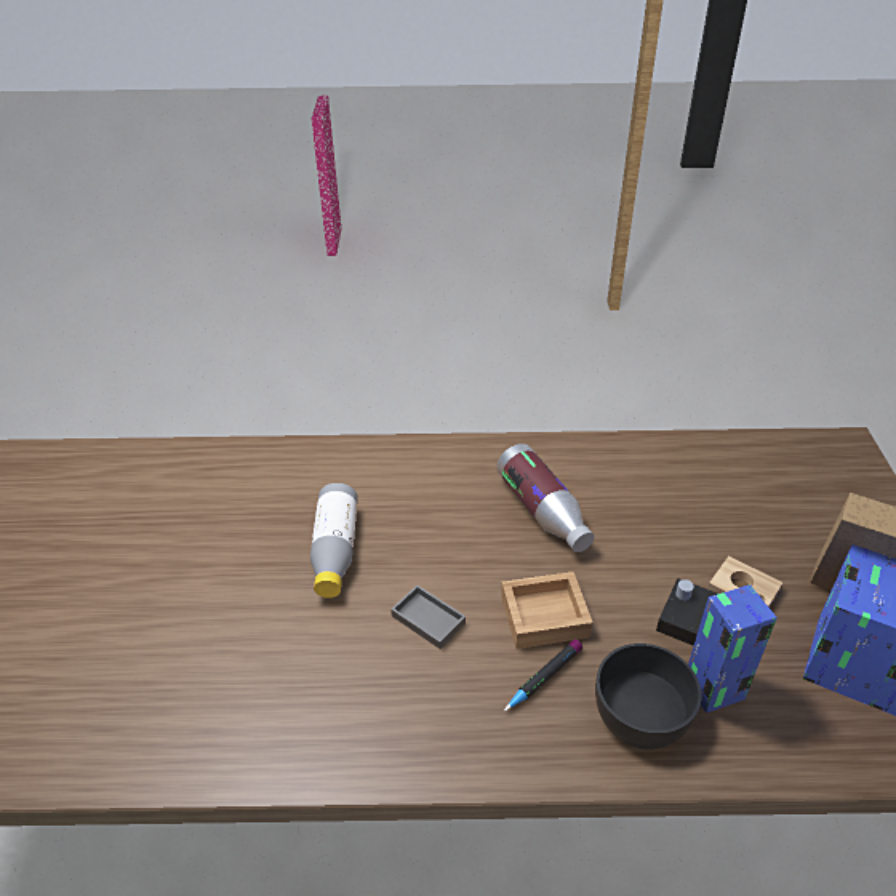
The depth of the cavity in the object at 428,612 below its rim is 11 mm.
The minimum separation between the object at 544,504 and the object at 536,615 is 37 mm.
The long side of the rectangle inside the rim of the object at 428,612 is 65 mm.
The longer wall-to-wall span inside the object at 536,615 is 65 mm.
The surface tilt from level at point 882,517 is 21 deg.
